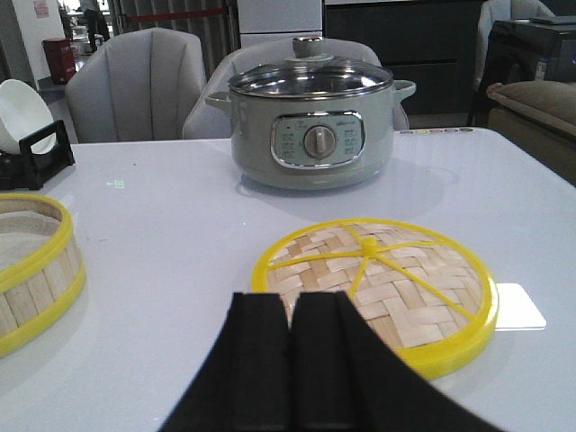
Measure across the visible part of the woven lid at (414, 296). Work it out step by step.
Actual size ~ 21.5 cm
Endpoints: (280, 240), (492, 330)
Apparent size = sqrt((492 - 280)**2 + (330 - 240)**2) = 230 px
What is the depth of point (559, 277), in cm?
42.6
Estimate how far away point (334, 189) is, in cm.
63.4
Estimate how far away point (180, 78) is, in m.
1.40
